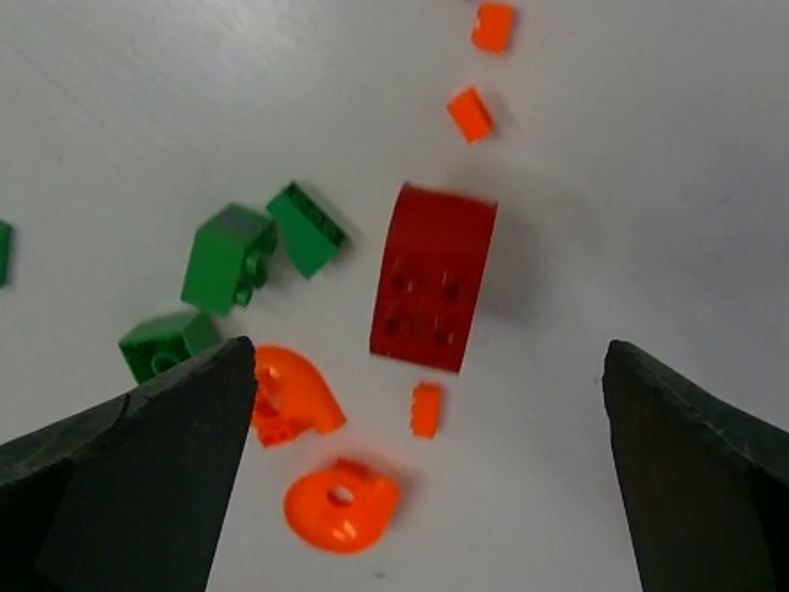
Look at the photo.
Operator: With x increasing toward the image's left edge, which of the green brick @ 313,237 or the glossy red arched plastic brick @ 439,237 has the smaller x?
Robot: the glossy red arched plastic brick
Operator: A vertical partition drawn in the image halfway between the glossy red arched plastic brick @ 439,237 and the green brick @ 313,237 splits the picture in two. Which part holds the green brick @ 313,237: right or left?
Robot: left
